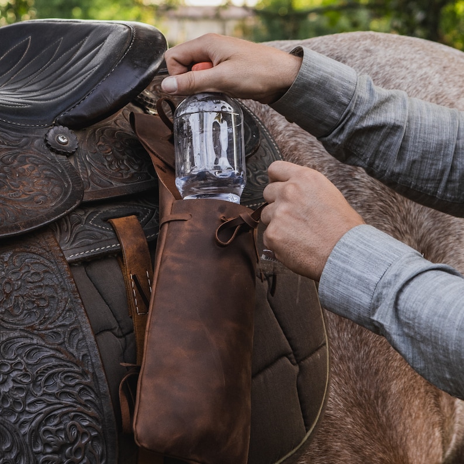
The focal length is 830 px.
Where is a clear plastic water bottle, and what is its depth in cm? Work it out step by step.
Location: (210, 148)
Edges: (205, 93), (213, 197)
Span in pixels = √((213 - 205)² + (197 - 93)²) = 104 px
True span ≈ 10.4 cm
Distance = focal length · true span / span in pixels = 830 · 10.4 / 104 = 83.0 cm
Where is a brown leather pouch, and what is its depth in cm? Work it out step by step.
Location: (196, 322)
Edges: (156, 116), (200, 462)
Span in pixels = √((200 - 156)² + (462 - 116)²) = 349 px
True span ≈ 31.8 cm
Distance = focal length · true span / span in pixels = 830 · 31.8 / 349 = 75.6 cm
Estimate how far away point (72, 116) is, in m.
0.89
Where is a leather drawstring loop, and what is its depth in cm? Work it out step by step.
Location: (238, 225)
Edges: (215, 239), (266, 204)
Span in pixels = √((266 - 215)² + (239 - 204)²) = 62 px
True span ≈ 5.8 cm
Distance = focal length · true span / span in pixels = 830 · 5.8 / 62 = 77.6 cm
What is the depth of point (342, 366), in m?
1.02
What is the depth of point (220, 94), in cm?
83.6
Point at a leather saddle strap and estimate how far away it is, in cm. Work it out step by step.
Location: (135, 274)
Edges: (128, 215), (140, 364)
Span in pixels = √((140 - 128)² + (364 - 215)²) = 149 px
True span ≈ 14.9 cm
Distance = focal length · true span / span in pixels = 830 · 14.9 / 149 = 83.0 cm
